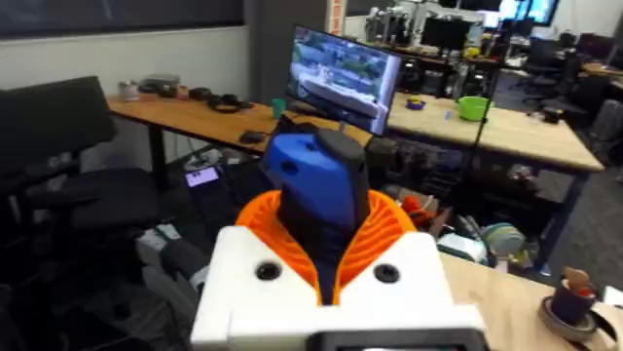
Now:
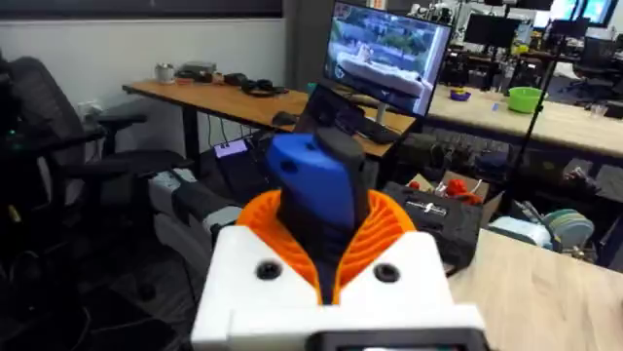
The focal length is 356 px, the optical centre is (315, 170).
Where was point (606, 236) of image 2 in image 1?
[546, 230]
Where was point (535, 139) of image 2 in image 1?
[483, 148]
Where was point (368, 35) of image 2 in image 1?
[327, 59]
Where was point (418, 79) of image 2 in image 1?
[374, 102]
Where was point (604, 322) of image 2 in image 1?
[521, 328]
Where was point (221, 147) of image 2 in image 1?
[192, 176]
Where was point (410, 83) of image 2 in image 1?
[367, 105]
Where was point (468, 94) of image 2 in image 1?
[423, 103]
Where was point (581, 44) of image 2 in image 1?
[527, 43]
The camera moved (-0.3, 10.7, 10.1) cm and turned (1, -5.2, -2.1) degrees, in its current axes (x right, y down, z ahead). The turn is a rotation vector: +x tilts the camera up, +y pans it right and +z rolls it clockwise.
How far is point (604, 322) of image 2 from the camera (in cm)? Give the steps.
In image 1: (521, 328)
Lens distortion: small
With the camera's turn undone = (521, 328) rotated by (-1, 5.2, 2.1) degrees = (562, 354)
Shift in x = 562 - 604 = -42 px
Pixels from centre = 562 - 315 = 247 px
Depth = (focal length * move right - pixels from centre * move ahead) / shift = (356 * (-0.3) - 247 * 10.1) / (-42) = (-106.8 - 2494.7) / (-42) = -2601.5 / (-42) = 61.9 cm
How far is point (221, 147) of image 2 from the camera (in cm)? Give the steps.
In image 1: (192, 176)
Lens distortion: small
With the camera's turn undone = (192, 176) rotated by (-1, 5.2, 2.1) degrees = (227, 178)
Shift in y = 178 - 147 = 31 px
Pixels from centre = 178 - 170 = 8 px
Depth = (focal length * move down - pixels from centre * move ahead) / shift = (356 * 10.7 - 8 * 10.1) / 31 = (3809.2 - 80.8) / 31 = 3728.4 / 31 = 120.3 cm
